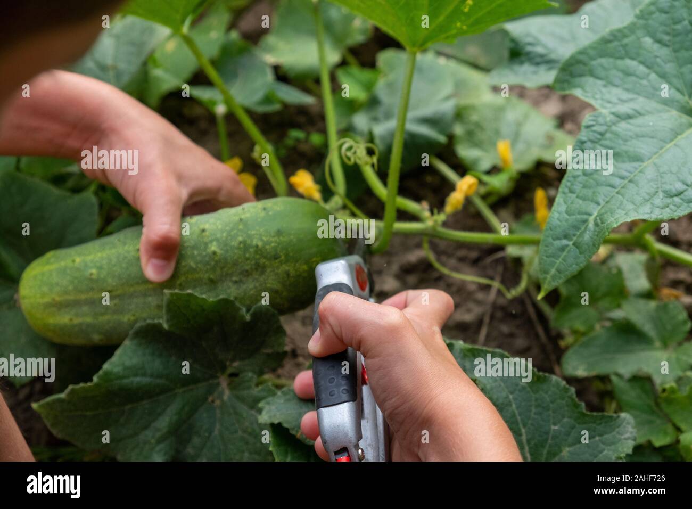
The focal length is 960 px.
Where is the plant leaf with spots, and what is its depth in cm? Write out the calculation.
Pixel: (173, 392)
Edges: (55, 433), (281, 344)
Size in pixels = √((281 − 55)² + (433 − 344)²) = 243 px
Physical size ≈ 16.3 cm
Depth = focal length × physical size ÷ size in pixels = 960 × 16.3 ÷ 243 = 64.4 cm
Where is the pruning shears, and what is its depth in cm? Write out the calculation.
Pixel: (346, 377)
Edges: (336, 258), (353, 460)
Size in pixels = √((353 − 336)² + (460 − 258)²) = 203 px
Physical size ≈ 11.6 cm
Depth = focal length × physical size ÷ size in pixels = 960 × 11.6 ÷ 203 = 54.9 cm
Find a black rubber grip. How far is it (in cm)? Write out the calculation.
Pixel: (332, 363)
Edges: (329, 285), (336, 403)
Size in pixels = √((336 − 329)² + (403 − 285)²) = 118 px
Physical size ≈ 6.7 cm
Depth = focal length × physical size ÷ size in pixels = 960 × 6.7 ÷ 118 = 54.5 cm
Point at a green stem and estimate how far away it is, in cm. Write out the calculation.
Pixel: (396, 156)
Edges: (380, 252), (412, 51)
Size in pixels = √((412 − 380)² + (252 − 51)²) = 204 px
Physical size ≈ 14.3 cm
Depth = focal length × physical size ÷ size in pixels = 960 × 14.3 ÷ 204 = 67.3 cm
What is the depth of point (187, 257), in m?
0.661
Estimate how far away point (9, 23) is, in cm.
35.5
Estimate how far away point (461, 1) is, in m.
0.624
